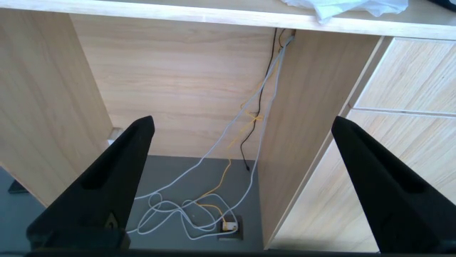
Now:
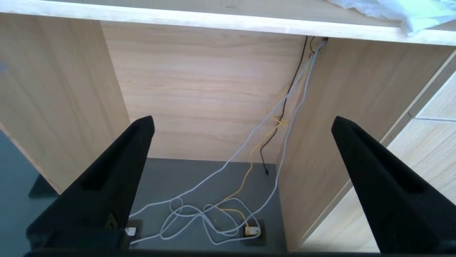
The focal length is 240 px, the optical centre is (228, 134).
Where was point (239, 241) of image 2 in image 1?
[216, 236]
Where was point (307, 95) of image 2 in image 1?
[279, 90]
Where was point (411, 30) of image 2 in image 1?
[320, 18]
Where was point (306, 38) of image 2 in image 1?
[275, 32]
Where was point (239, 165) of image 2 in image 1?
[216, 161]
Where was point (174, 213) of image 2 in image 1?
[152, 209]
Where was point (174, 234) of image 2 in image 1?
[151, 229]
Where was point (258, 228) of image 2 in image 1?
[235, 223]
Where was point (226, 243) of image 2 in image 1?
[203, 238]
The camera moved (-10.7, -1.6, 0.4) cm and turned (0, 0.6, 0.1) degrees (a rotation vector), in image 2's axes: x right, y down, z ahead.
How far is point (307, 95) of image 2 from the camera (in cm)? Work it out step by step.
In image 1: (279, 90)
Lens distortion: small
Corrected for the turn = (279, 90) rotated by (0, -0.6, -0.1) degrees = (276, 90)
Shift in x = 276 - 307 = -31 px
Pixels from centre = 276 - 228 = 48 px
Depth = (focal length * move right - pixels from centre * move ahead) / shift = (240 * (-10.7) - 48 * 0.4) / (-31) = (-2568 - 19.2) / (-31) = -2587.2 / (-31) = 83.5 cm
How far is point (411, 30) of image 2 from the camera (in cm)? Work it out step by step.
In image 1: (320, 18)
Lens distortion: small
Corrected for the turn = (320, 18) rotated by (0, -0.6, -0.1) degrees = (317, 18)
Shift in x = 317 - 411 = -94 px
Pixels from centre = 317 - 228 = 89 px
Depth = (focal length * move right - pixels from centre * move ahead) / shift = (240 * (-10.7) - 89 * 0.4) / (-94) = (-2568 - 35.6) / (-94) = -2603.6 / (-94) = 27.7 cm
